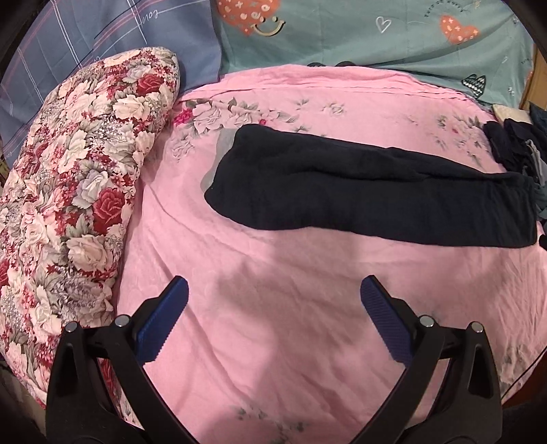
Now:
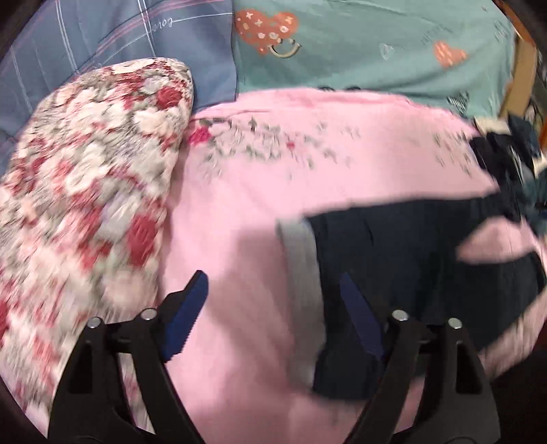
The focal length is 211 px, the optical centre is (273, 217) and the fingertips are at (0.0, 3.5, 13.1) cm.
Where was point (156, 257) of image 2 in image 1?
[122, 224]
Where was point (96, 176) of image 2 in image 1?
[78, 157]
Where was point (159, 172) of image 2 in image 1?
[130, 151]
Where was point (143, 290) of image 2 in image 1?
[104, 249]
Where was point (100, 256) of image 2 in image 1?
[70, 222]
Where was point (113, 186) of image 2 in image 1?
[88, 165]
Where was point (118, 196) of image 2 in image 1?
[91, 173]
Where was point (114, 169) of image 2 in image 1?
[91, 151]
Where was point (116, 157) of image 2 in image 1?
[95, 141]
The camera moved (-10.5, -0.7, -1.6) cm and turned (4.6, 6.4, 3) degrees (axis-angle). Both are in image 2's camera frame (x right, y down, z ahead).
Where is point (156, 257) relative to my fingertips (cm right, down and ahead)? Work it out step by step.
Match in image 1: (122, 224)
Lens distortion: too large to triangulate
Estimated depth ≈ 25.8 cm
Right of the camera ≈ -16.2 cm
Down from the camera ≈ 5.5 cm
Offset = (right, down, depth) − fingertips = (-16.2, 5.5, 25.8) − (0.0, 3.5, 13.1) = (-16.2, 2.0, 12.7) cm
Would the fingertips close on that exact spot? no
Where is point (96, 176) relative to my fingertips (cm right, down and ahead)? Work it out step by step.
Match in image 1: (78, 157)
Lens distortion: too large to triangulate
Estimated depth ≈ 20.4 cm
Right of the camera ≈ -23.6 cm
Down from the camera ≈ -5.6 cm
Offset = (right, down, depth) − fingertips = (-23.6, -5.6, 20.4) − (0.0, 3.5, 13.1) = (-23.6, -9.1, 7.3) cm
Would the fingertips close on that exact spot? no
